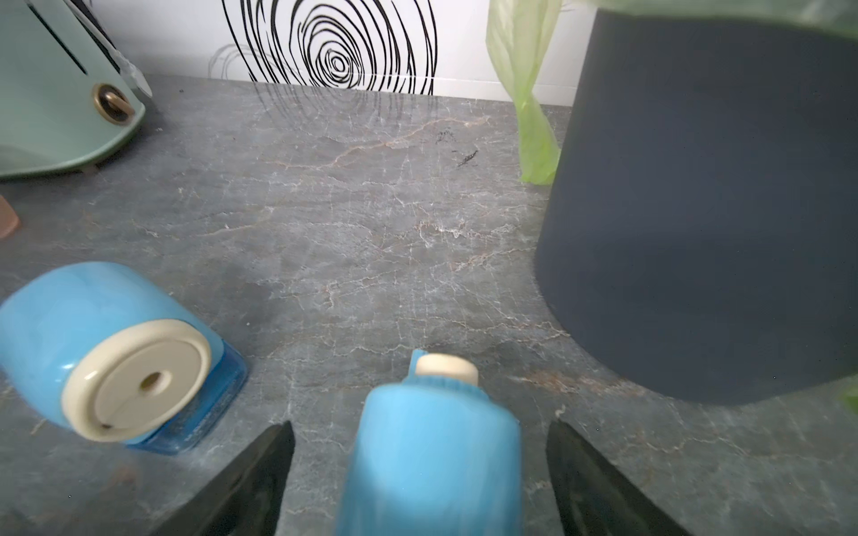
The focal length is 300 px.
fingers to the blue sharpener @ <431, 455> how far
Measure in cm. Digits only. 1.2
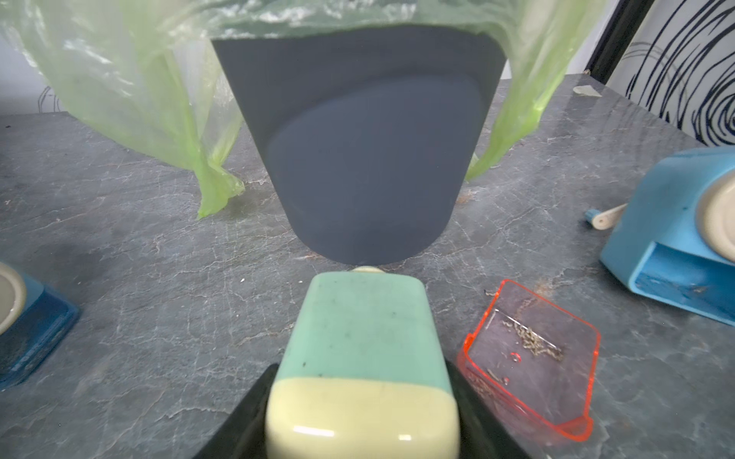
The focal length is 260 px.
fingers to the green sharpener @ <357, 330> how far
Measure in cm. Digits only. 2.9
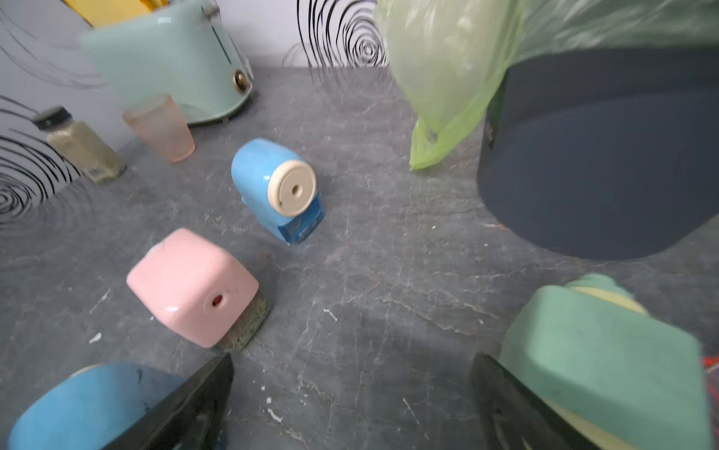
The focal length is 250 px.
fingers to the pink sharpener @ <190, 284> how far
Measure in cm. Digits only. 12.1
